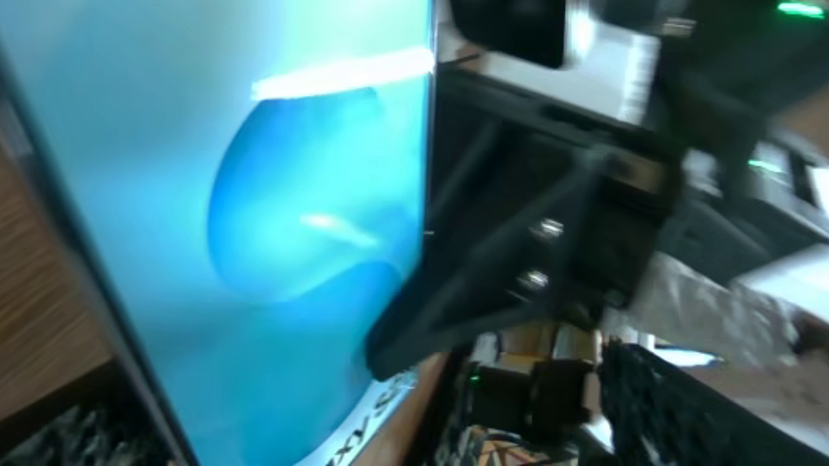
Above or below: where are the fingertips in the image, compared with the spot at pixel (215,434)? above
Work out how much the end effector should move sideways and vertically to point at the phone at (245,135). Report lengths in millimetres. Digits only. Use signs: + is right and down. (-22, -46)
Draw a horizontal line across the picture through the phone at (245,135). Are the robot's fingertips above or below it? below
